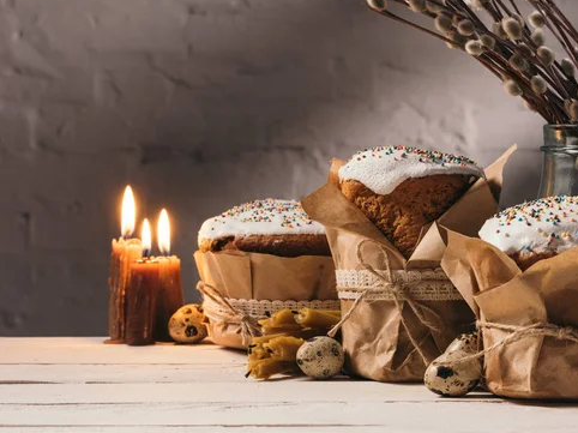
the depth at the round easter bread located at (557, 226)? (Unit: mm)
999 mm
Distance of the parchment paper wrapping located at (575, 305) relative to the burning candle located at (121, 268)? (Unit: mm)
506 mm
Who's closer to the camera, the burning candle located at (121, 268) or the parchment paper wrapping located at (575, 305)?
the parchment paper wrapping
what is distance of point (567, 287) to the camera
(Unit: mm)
970 mm
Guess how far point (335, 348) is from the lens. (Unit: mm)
1107 mm
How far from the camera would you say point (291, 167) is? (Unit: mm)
1592 mm
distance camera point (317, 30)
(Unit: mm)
1600 mm
